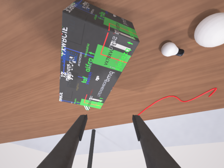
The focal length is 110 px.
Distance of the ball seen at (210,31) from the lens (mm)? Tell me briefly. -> The depth of the ball seen at (210,31) is 136 mm.
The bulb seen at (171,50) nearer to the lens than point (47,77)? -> Yep.
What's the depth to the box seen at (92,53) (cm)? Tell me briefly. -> The camera is separated from the box seen at (92,53) by 12.5 cm.
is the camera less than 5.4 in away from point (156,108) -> Nope.
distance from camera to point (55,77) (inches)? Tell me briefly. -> Seen from the camera, point (55,77) lies at a depth of 9.6 in.
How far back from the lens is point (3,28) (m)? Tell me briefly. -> From the viewpoint of this photo, point (3,28) is 0.168 m away.
